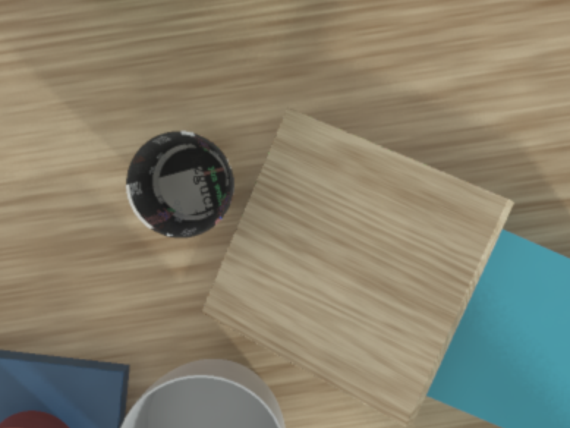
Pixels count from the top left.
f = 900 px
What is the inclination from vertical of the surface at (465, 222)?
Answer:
61 deg.
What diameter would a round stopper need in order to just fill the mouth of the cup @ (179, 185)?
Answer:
4.8 cm.
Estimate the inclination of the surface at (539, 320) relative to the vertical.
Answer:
90 deg.
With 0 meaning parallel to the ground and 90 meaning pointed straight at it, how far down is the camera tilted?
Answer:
86 deg.
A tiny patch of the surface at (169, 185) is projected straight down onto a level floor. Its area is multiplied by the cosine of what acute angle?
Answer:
1 deg.
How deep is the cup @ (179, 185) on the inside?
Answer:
4.8 cm.
